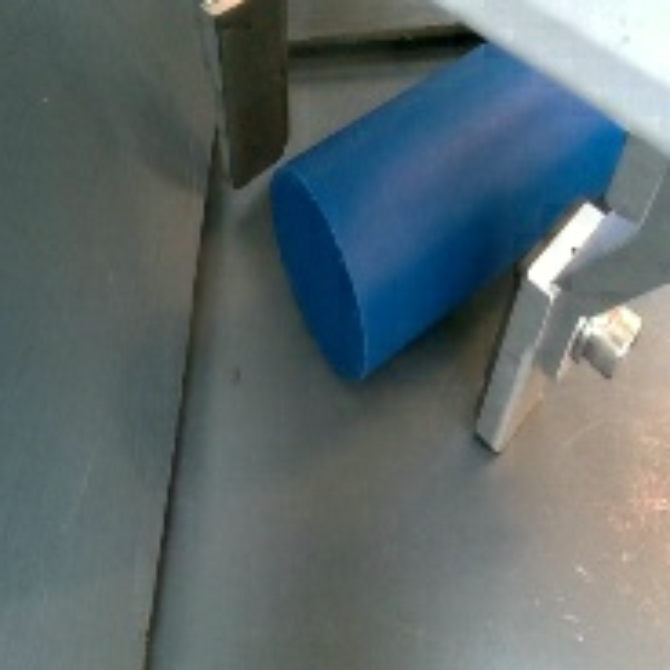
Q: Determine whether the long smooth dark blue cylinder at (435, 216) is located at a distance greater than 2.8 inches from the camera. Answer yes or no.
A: yes
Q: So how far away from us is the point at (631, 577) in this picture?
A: Its depth is about 4.5 inches.
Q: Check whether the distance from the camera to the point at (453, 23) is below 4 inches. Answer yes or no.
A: no
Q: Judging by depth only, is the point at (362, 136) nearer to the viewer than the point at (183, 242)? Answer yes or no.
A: yes
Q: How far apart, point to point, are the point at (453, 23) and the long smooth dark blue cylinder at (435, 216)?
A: Roughly 4.1 inches in a straight line.
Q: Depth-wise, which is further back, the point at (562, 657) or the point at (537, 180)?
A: The point at (537, 180) is more distant.
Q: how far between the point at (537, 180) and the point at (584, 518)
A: My estimate is 2.2 inches.
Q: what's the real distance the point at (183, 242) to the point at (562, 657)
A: Close to 4.5 inches.
